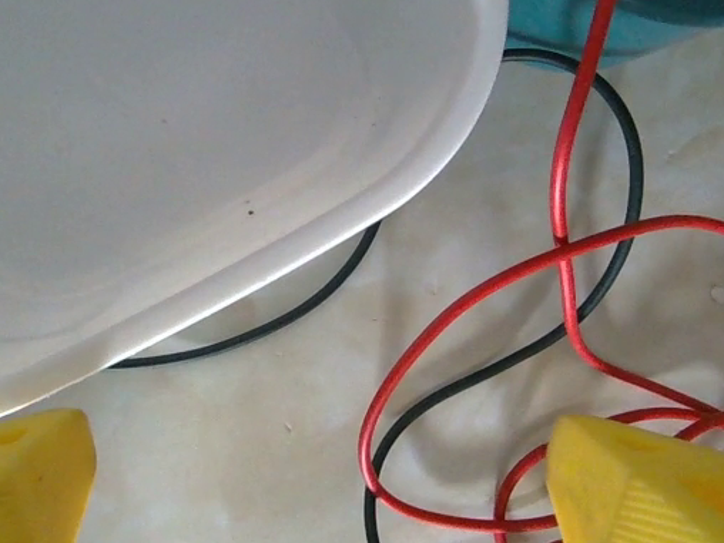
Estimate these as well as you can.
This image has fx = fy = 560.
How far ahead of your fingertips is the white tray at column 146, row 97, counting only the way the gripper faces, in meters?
0.09 meters
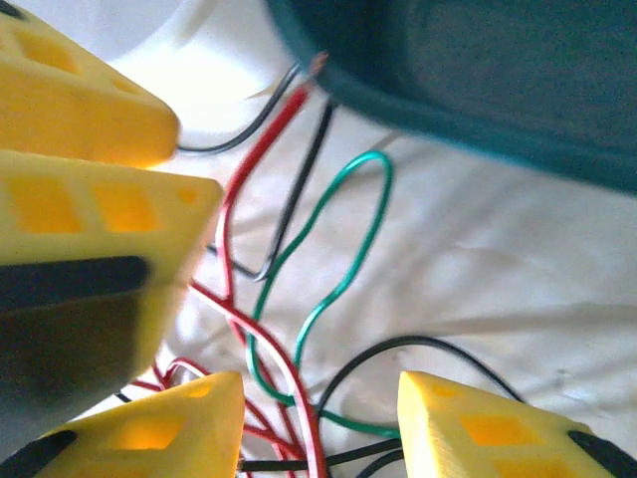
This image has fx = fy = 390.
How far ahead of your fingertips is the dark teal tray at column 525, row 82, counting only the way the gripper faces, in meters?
0.06 meters
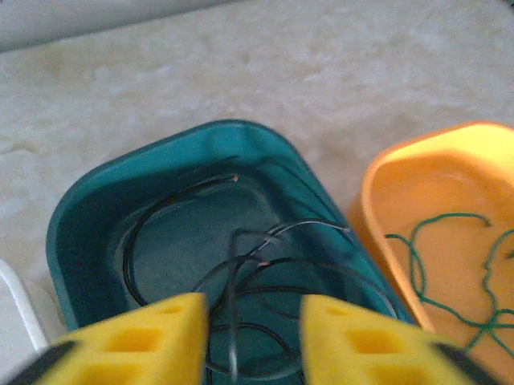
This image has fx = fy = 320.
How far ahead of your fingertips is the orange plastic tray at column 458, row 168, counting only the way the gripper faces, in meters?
0.20 meters
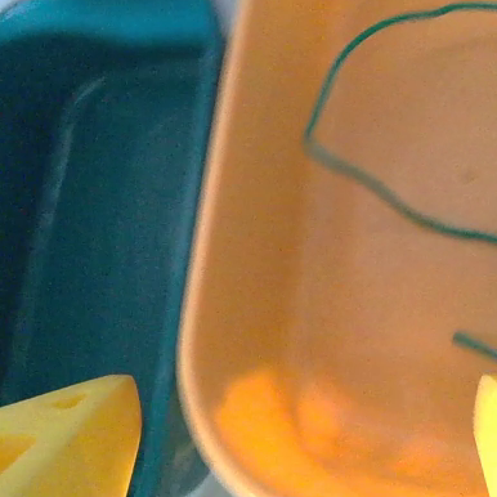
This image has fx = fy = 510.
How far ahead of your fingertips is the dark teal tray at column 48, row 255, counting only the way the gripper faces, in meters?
0.18 meters
